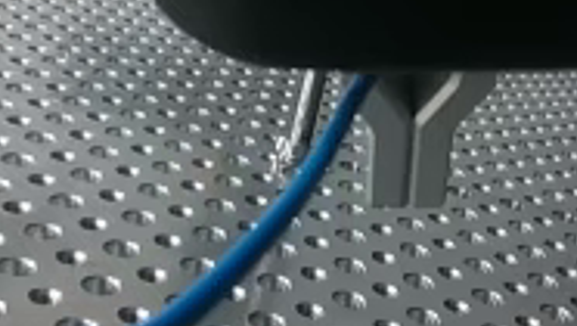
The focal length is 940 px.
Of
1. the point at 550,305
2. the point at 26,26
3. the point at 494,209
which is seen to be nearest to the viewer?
the point at 550,305

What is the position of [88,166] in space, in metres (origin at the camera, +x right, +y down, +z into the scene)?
(-0.060, 0.001, 0.287)

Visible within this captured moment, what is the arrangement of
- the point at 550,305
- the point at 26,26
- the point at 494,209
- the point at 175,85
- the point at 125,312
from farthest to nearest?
1. the point at 26,26
2. the point at 175,85
3. the point at 494,209
4. the point at 550,305
5. the point at 125,312

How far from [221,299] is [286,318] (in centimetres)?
1.7

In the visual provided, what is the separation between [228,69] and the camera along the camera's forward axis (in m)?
0.417

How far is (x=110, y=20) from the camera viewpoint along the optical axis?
45.1 cm

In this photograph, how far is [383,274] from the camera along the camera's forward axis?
0.264m

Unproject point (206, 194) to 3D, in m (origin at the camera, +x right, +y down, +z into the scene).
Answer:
(-0.025, 0.009, 0.288)

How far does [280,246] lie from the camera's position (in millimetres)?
266

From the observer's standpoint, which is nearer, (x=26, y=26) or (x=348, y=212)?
(x=348, y=212)

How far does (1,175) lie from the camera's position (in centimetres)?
26.8

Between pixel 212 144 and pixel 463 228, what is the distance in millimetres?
92

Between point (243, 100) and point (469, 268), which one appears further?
point (243, 100)

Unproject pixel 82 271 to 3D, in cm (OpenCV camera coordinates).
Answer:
(-5.0, 2.6, 23.0)

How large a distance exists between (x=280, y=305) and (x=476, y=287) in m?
0.065

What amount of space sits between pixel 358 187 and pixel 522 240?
5.8 cm

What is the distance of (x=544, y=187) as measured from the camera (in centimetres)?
36.4

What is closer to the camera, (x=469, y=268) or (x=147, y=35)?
(x=469, y=268)

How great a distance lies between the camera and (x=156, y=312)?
0.221 m

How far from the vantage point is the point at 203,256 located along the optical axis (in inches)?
9.86

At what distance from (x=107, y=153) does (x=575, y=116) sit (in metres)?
0.274

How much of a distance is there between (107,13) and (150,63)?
7.2 centimetres

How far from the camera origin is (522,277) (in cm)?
28.1
